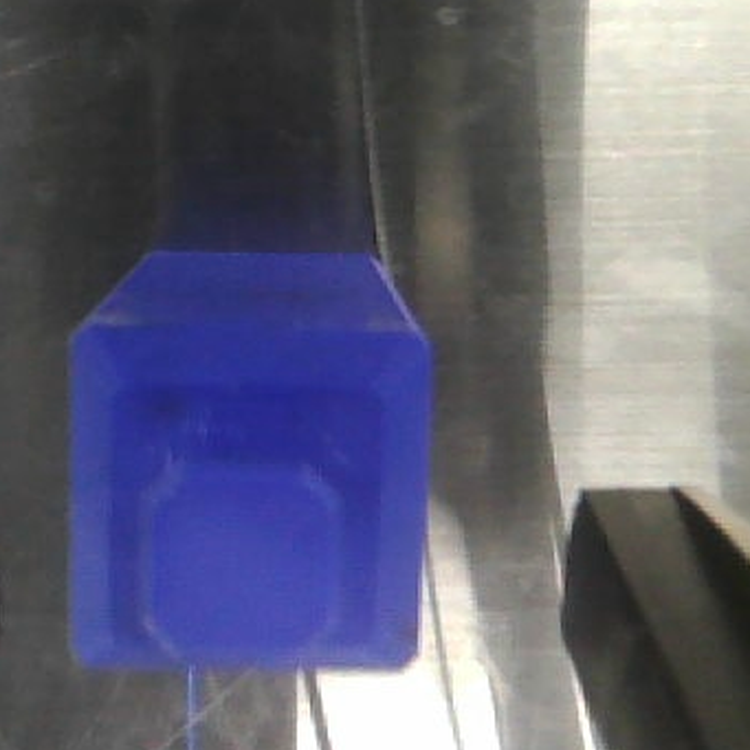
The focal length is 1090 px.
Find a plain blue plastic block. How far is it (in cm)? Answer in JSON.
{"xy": [254, 388], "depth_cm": 12.9}
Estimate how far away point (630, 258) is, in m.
0.197
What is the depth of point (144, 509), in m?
0.131
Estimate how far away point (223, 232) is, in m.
0.194
